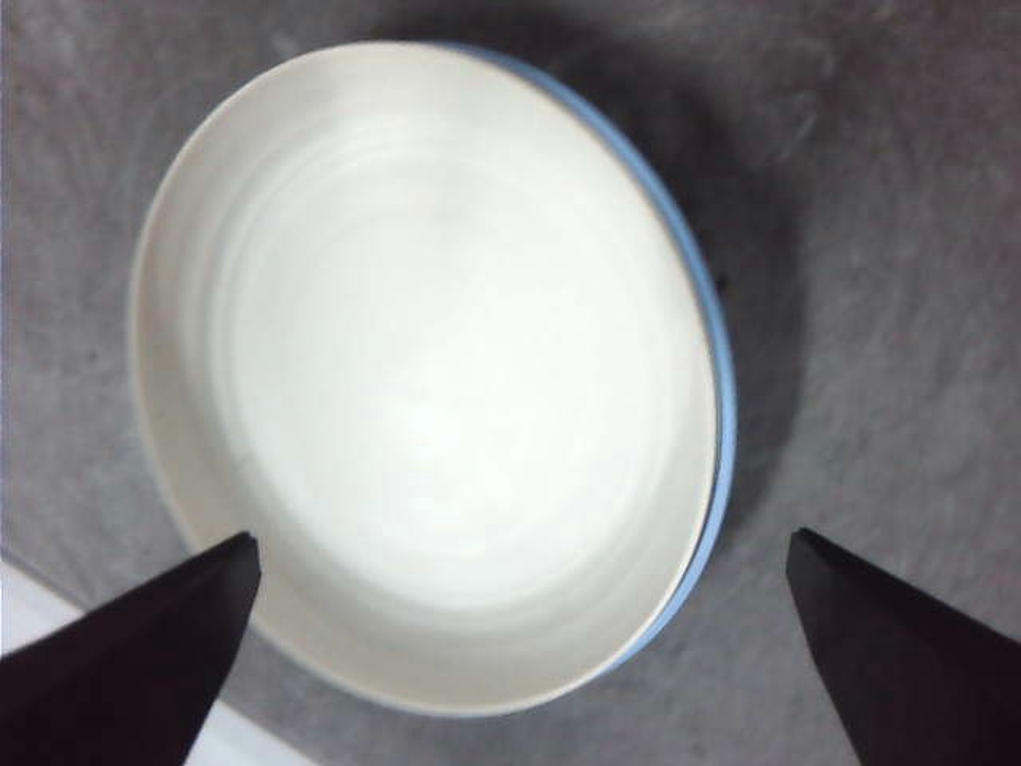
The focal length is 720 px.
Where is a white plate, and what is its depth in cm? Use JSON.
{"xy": [423, 367], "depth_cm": 25.0}
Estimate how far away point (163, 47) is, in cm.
27.3
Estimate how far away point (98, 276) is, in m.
0.328
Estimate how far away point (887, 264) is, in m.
0.177
